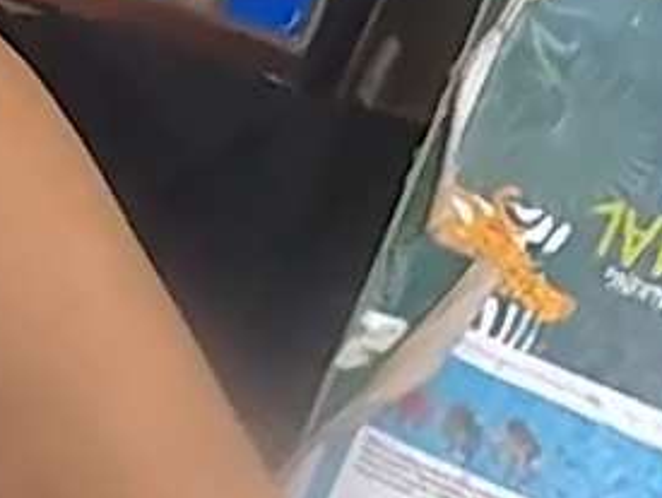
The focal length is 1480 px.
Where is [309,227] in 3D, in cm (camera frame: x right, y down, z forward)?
(-0.8, -0.8, 56.1)

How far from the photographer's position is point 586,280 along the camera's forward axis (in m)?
0.397

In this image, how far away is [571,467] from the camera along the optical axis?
38.1 centimetres

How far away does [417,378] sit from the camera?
0.383 meters

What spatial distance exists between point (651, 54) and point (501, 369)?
103 millimetres

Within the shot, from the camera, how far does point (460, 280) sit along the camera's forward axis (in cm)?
39.1

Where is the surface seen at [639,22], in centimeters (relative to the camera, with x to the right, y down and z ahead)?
(8.8, -6.5, 42.4)

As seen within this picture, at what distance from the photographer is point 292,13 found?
0.849 meters

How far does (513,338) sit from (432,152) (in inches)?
2.16

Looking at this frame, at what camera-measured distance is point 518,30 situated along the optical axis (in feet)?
1.374

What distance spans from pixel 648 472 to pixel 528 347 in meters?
0.043

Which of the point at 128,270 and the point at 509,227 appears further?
the point at 509,227

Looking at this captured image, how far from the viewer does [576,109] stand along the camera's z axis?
0.413 m

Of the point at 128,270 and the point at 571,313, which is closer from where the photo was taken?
the point at 128,270

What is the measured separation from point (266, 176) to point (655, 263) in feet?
0.668

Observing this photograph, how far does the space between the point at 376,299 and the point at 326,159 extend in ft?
0.623

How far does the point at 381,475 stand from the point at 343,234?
19.7 cm

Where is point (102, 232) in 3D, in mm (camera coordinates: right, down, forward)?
(-56, -4, 358)

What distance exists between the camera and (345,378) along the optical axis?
1.268ft

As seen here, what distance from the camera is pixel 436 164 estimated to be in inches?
15.85
